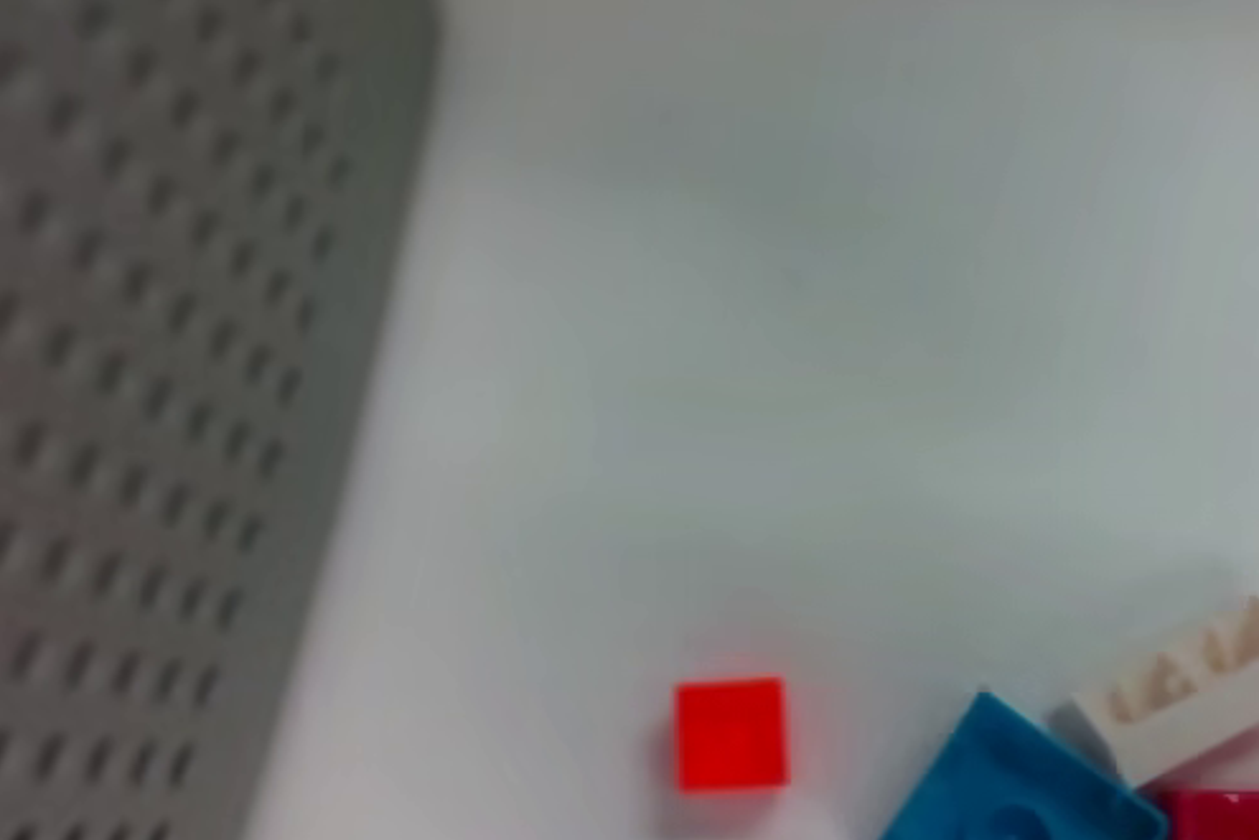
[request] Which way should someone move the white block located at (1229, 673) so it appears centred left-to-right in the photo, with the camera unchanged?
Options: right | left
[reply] left
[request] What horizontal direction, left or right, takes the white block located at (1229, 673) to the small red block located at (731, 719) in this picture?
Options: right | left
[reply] left
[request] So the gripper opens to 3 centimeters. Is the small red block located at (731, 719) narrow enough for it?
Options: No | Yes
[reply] Yes
